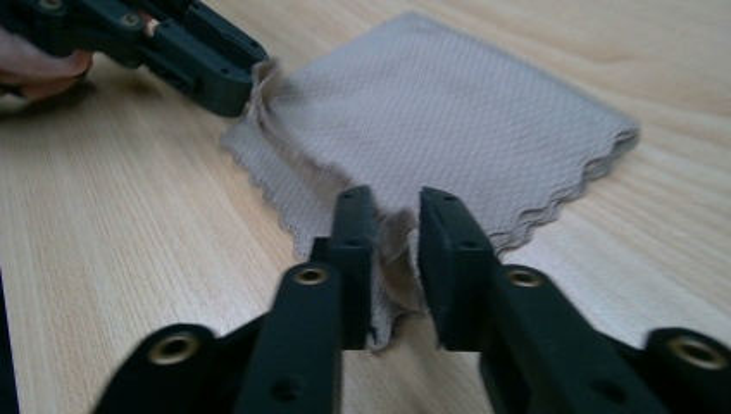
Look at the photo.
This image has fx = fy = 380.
Point (28, 107) has a depth from the camera of 0.222 m.
The estimated depth of the cloth @ (466, 111) from the camera is 0.154 m.
The scene depth at point (462, 337) is 0.075 m.
Point (452, 211) is at a depth of 0.087 m.
Looking at point (193, 19) and point (559, 301), what sits nearer the lens is point (559, 301).
Measured point to point, point (462, 337) and the cloth @ (466, 111) are 0.104 m apart.
Seen from the camera, point (592, 169) lies at a depth of 0.122 m.
